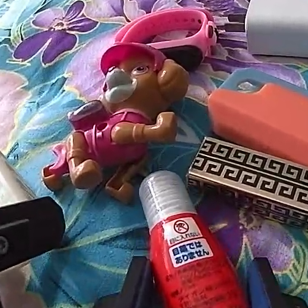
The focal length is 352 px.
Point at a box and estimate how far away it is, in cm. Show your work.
Location: (290, 197)
Opposite edges: (280, 221), (298, 164)
Span in pixels = sqrt((298 - 280)**2 + (221 - 164)**2) = 60 px
Real span ~ 2.3 cm
Distance = focal length * real span / span in pixels = 352 * 2.3 / 60 = 13.5 cm
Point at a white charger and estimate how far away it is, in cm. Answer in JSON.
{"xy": [284, 24], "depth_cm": 17.8}
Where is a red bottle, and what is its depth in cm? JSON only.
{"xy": [198, 277], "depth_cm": 11.0}
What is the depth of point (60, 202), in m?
0.155
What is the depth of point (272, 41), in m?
0.187
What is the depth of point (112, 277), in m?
0.132
